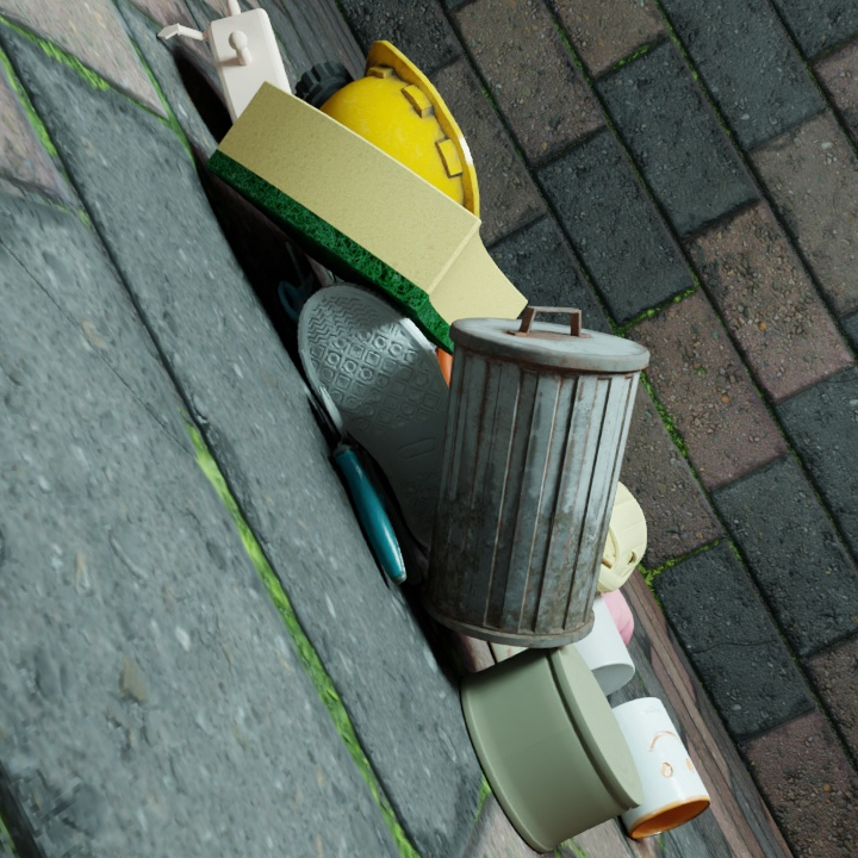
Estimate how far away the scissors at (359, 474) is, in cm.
73.0
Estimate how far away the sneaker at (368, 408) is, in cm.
81.6
